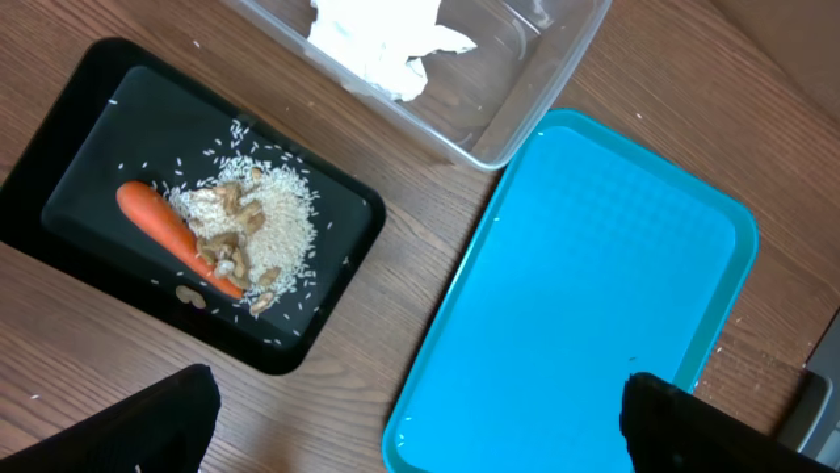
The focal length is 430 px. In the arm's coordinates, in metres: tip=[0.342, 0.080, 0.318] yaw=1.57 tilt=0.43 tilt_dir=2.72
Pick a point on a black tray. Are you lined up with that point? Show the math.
Black tray: pixel (79, 130)
Spot straight below the gripper: (359, 251)
Error right in the picture: about -0.238 m
Error up in the picture: about 0.105 m
Picture right, in the arm's axes = (cos(yaw), sin(yaw)) = (cos(1.57), sin(1.57)) = (0.001, 1.000)
Picture up, in the arm's axes = (-sin(yaw), cos(yaw)) = (-1.000, 0.001)
Move = error right * picture right + error up * picture up = -0.238 * (0.001, 1.000) + 0.105 * (-1.000, 0.001) = (-0.105, -0.238) m
New position = tip + move = (0.342, 0.080) + (-0.105, -0.238) = (0.237, -0.158) m
Distance to move = sqrt((-0.105)^2 + (-0.238)^2) = 0.260 m
Lined up (within 0.02 m)? 0.260 >= 0.02, so no
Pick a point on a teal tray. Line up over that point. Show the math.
Teal tray: pixel (591, 289)
Spot straight below the gripper: (359, 251)
Error right in the picture: about 0.246 m
Error up in the picture: about -0.042 m
Picture right, in the arm's axes = (cos(yaw), sin(yaw)) = (cos(1.57), sin(1.57)) = (0.001, 1.000)
Picture up, in the arm's axes = (-sin(yaw), cos(yaw)) = (-1.000, 0.001)
Move = error right * picture right + error up * picture up = 0.246 * (0.001, 1.000) + (-0.042) * (-1.000, 0.001) = (0.042, 0.246) m
New position = tip + move = (0.342, 0.080) + (0.042, 0.246) = (0.384, 0.326) m
Distance to move = sqrt(0.042^2 + 0.246^2) = 0.250 m
Already lined up (within 0.02 m)? 0.250 >= 0.02, so no
